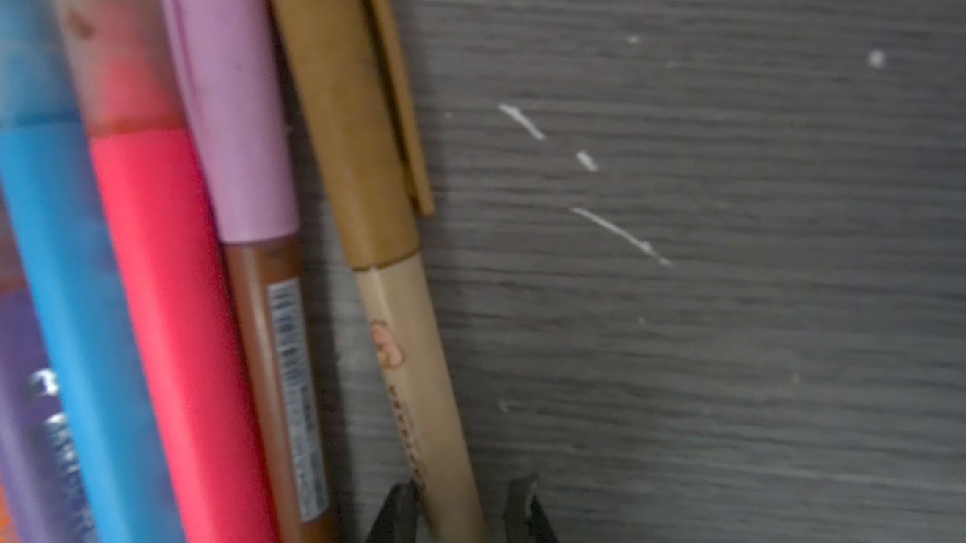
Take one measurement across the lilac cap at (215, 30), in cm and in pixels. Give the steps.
Real size ≈ 1.5 cm
Endpoints: (170, 38), (269, 22)
Apparent size = √((269 - 170)² + (38 - 22)²) = 100 px
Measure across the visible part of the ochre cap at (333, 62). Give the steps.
Real size ≈ 1.8 cm
Endpoints: (291, 74), (400, 44)
Apparent size = √((400 - 291)² + (74 - 44)²) = 113 px
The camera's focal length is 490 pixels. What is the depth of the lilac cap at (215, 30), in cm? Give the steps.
Depth = focal length × real size / apparent size = 490 × 1.5 / 100 = 7.3 cm
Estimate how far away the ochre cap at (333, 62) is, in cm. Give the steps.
Depth = focal length × real size / apparent size = 490 × 1.8 / 113 = 7.8 cm
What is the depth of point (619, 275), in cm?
9.3
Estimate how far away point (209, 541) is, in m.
0.088
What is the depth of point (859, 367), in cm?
9.5
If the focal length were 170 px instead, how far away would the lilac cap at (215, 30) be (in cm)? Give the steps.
Depth = focal length × real size / apparent size = 170 × 1.5 / 100 = 2.5 cm
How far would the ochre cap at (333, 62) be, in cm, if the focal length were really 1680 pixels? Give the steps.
Depth = focal length × real size / apparent size = 1680 × 1.8 / 113 = 26.8 cm
